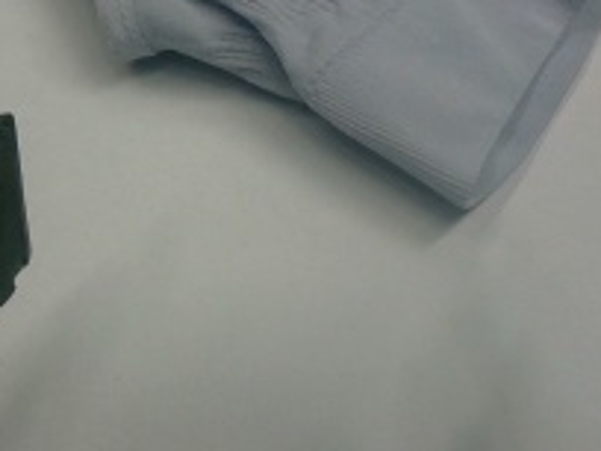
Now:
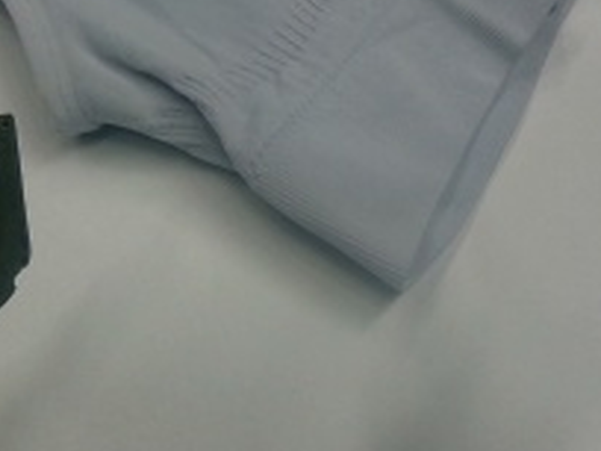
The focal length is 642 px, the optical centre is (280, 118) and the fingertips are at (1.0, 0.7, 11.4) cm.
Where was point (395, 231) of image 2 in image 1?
[458, 153]
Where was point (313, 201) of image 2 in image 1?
[375, 118]
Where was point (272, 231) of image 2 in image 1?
[330, 155]
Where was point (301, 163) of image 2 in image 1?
[363, 83]
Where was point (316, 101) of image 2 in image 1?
[377, 30]
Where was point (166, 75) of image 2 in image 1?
out of view
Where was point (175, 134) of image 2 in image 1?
[233, 57]
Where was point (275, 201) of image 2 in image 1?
[335, 119]
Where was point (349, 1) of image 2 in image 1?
out of view
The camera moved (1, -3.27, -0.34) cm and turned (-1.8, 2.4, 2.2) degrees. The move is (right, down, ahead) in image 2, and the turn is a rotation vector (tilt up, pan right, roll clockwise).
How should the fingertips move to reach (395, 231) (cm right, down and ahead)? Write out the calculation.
Match in image 1: (458, 153)
Lens distortion: small
With the camera's turn undone = (458, 153) rotated by (1.8, -2.4, -2.2) degrees = (430, 126)
Parallax in y = 126 − 231 = -105 px
Pixels from centre = 126 − 118 = 8 px
Depth = (focal length × move down − pixels from centre × move ahead) / parallax = (642 × (-3.27) − 8 × (-0.34)) / (-105) = (-2099.34 − (-2.72)) / (-105) = -2096.62 / (-105) = 20.0 cm
Right of the camera = (x − centre x) × depth / focal length = (395 − 280) × 20.0 / 642 = 3.6 cm
Down from the camera = (y − centre y) × depth / focal length = (231 − 118) × 20.0 / 642 = 3.5 cm
From the fingertips = (right, down, depth) − fingertips = (3.6, 3.5, 20.0) − (1.0, 0.7, 11.4) = (2.6, 2.8, 8.6) cm
Is that point where the fingertips would close? no
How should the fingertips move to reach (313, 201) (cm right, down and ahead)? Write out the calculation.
Match in image 1: (375, 118)
Lens distortion: small
With the camera's turn undone = (375, 118) rotated by (1.8, -2.4, -2.2) degrees = (347, 95)
Parallax in y = 95 − 201 = -106 px
Pixels from centre = 95 − 118 = -23 px
Depth = (focal length × move down − pixels from centre × move ahead) / parallax = (642 × (-3.27) − (-23) × (-0.34)) / (-106) = (-2099.34 − 7.82) / (-106) = -2107.16 / (-106) = 19.9 cm
Right of the camera = (x − centre x) × depth / focal length = (313 − 280) × 19.9 / 642 = 1.0 cm
Down from the camera = (y − centre y) × depth / focal length = (201 − 118) × 19.9 / 642 = 2.6 cm
From the fingertips = (right, down, depth) − fingertips = (1.0, 2.6, 19.9) − (1.0, 0.7, 11.4) = (0.0, 1.9, 8.5) cm
Is that point where the fingertips would close? no
